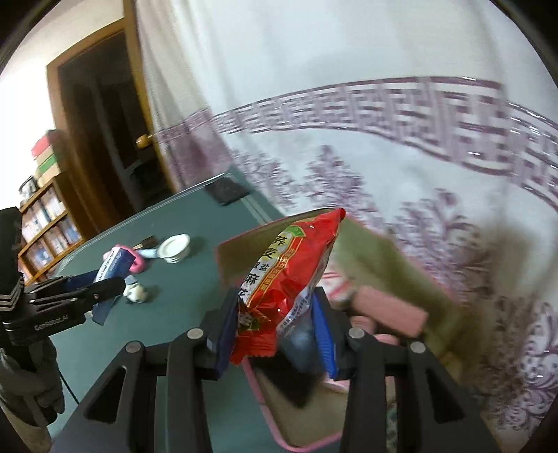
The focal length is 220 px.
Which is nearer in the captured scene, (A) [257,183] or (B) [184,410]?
(B) [184,410]

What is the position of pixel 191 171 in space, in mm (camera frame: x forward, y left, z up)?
(729, 315, 249)

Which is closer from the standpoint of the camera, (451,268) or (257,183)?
(451,268)

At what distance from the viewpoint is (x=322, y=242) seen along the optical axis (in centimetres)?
12.6

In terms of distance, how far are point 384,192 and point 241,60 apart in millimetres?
273

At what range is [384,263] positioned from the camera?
230 mm

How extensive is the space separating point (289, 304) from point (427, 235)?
126 millimetres

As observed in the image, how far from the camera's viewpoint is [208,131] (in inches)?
23.17

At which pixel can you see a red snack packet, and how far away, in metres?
[286, 275], 0.112 metres

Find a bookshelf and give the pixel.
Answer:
(45, 227)

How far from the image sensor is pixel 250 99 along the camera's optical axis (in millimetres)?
269

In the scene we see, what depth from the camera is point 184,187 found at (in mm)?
755

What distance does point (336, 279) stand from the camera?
0.653 feet

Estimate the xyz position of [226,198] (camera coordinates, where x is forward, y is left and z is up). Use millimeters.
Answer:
(512, 121, 99)

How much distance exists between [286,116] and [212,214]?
0.300m

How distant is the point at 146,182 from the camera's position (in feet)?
8.939

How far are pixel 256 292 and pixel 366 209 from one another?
174mm

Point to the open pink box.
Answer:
(296, 439)

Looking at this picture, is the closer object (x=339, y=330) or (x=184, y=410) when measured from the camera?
(x=184, y=410)

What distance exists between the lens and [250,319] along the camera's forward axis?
103 millimetres
